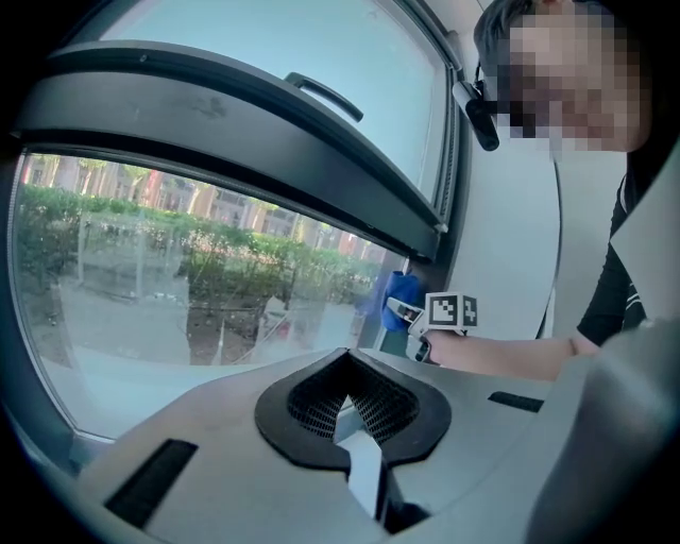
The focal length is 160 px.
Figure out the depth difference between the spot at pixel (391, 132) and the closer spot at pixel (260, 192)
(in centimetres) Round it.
7 centimeters.

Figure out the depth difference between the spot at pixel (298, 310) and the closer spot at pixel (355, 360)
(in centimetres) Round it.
24 centimeters.

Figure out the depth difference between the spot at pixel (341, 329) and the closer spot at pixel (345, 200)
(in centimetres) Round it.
22 centimeters.

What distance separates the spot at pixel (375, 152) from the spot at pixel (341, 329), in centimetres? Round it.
40 centimeters.

